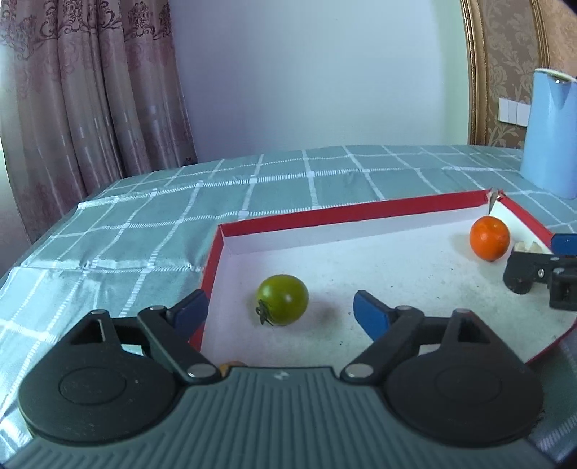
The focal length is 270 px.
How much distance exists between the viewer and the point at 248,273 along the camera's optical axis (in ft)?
0.773

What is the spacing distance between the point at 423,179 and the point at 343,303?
29.6 centimetres

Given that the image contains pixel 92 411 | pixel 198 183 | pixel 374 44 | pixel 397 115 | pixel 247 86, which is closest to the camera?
pixel 92 411

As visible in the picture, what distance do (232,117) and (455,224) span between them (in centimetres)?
109.1

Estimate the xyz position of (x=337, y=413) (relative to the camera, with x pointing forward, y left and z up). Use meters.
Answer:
(0.046, -0.012, -0.039)

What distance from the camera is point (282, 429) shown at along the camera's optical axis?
4.2cm

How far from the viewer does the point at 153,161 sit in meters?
1.077

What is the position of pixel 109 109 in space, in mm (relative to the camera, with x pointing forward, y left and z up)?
(765, 628, 433)

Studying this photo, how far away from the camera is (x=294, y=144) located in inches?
44.45

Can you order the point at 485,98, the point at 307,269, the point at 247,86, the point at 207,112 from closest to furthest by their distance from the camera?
the point at 307,269, the point at 485,98, the point at 247,86, the point at 207,112

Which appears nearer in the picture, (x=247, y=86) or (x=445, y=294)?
(x=445, y=294)

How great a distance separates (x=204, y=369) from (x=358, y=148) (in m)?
0.573

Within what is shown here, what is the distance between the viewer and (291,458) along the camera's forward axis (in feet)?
0.114

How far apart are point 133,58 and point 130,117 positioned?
31.4cm

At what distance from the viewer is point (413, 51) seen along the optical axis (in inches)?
30.57

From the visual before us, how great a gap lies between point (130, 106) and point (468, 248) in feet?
3.498

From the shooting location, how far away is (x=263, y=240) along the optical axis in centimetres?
25.8

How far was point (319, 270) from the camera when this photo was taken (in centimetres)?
22.9

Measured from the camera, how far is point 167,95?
108.2cm

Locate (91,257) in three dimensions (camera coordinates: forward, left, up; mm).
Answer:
(288, 249, -38)

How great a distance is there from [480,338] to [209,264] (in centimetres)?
18.4

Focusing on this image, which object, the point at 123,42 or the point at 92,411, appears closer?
the point at 92,411
